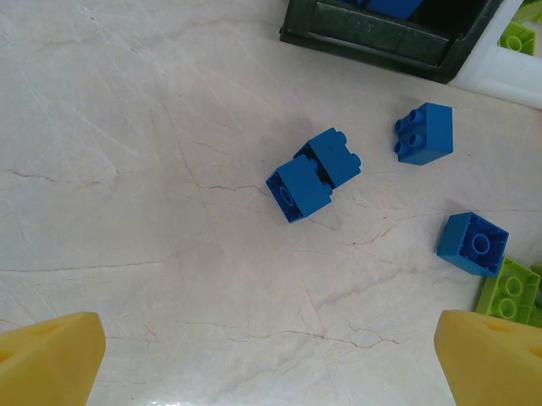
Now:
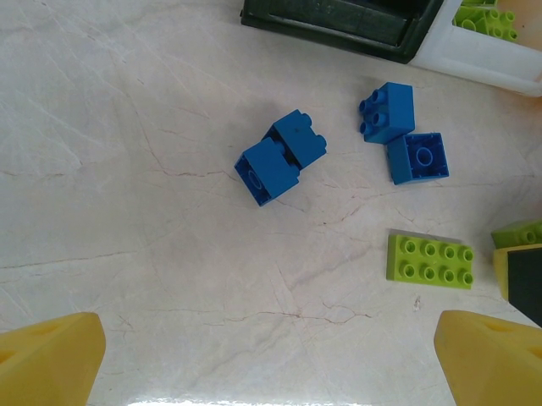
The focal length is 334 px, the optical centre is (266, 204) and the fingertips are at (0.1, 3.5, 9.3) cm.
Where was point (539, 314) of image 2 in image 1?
out of view
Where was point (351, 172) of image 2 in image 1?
[384, 192]
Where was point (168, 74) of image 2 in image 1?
[205, 87]
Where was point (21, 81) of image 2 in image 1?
[67, 91]
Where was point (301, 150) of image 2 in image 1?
[334, 169]
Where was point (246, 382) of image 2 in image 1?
[267, 402]
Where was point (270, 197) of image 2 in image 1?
[302, 215]
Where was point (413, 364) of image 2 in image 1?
[441, 397]
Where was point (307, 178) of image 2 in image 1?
[338, 196]
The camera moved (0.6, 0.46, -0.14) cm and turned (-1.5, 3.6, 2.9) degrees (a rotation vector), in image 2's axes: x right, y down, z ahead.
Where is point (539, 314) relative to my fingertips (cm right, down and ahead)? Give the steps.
Match in image 1: out of view, so can't triangulate
Depth by eye ≈ 20.4 cm
Right of the camera ≈ 17.0 cm
Down from the camera ≈ 6.8 cm
Offset = (right, down, depth) - fingertips = (17.0, 6.8, 20.4) - (0.1, 3.5, 9.3) = (16.9, 3.3, 11.1) cm
If I closed now, would that point be between the fingertips? no
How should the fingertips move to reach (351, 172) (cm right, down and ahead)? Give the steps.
Match in image 1: (384, 192)
Lens distortion: small
Corrected for the turn = (384, 192) rotated by (1.5, -3.6, -2.9) degrees = (360, 178)
Parallax in x = 360 - 351 = 9 px, too small to triangulate
Depth by eye ≈ 23.5 cm
Right of the camera = (x - centre x) · depth / focal length = (351 - 266) · 23.5 / 334 = 6.0 cm
Down from the camera = (y - centre y) · depth / focal length = (172 - 204) · 23.5 / 334 = -2.3 cm
Offset = (right, down, depth) - fingertips = (6.0, -2.3, 23.5) - (0.1, 3.5, 9.3) = (5.9, -5.8, 14.2) cm
If I closed now, would that point be between the fingertips? no
